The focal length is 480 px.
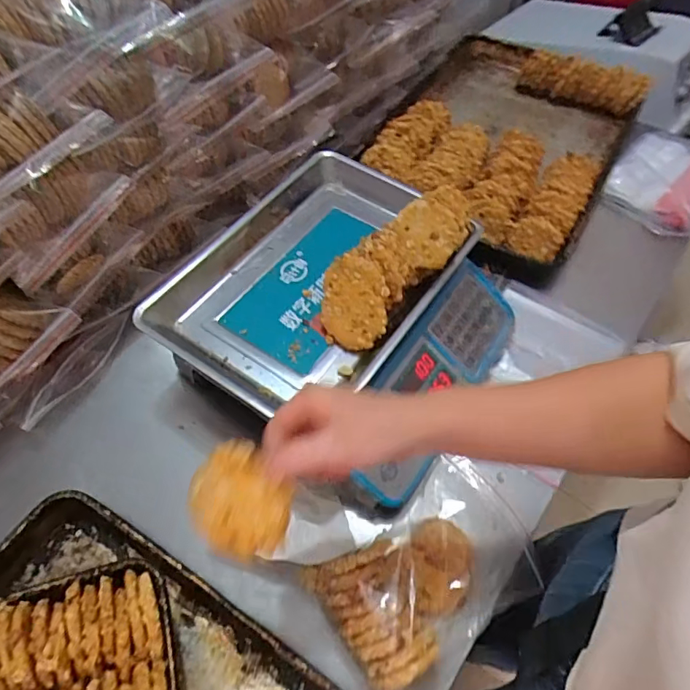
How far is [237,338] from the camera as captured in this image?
55.4cm

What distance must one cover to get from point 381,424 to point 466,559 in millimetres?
260

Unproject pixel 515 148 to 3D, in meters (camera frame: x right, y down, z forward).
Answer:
(0.294, -0.340, 0.833)

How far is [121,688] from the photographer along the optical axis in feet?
1.293

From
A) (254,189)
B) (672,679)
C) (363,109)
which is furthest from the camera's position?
(363,109)

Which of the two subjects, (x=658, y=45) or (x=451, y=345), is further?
(x=658, y=45)

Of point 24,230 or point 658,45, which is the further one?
point 658,45

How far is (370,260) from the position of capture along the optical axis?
544 mm

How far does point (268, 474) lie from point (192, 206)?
0.513m

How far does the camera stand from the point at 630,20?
1073 millimetres

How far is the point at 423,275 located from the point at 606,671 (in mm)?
415

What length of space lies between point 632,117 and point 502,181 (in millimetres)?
394

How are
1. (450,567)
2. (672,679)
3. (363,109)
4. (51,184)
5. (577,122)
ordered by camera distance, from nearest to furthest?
(672,679)
(450,567)
(51,184)
(363,109)
(577,122)

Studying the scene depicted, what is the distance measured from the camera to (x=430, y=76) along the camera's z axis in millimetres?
980

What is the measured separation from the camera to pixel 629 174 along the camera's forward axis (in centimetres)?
82.8

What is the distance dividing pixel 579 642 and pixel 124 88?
70.0 cm

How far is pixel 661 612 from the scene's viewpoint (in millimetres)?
233

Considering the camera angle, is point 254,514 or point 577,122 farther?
point 577,122

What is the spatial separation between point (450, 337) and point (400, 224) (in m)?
0.160

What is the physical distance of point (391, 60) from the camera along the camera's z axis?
33.51 inches

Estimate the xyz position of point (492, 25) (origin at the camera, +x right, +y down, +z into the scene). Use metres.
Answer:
(0.348, -0.755, 1.137)

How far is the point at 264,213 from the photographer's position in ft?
2.102

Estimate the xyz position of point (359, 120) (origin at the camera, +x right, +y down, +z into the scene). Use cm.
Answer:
(2.5, -39.9, 85.7)
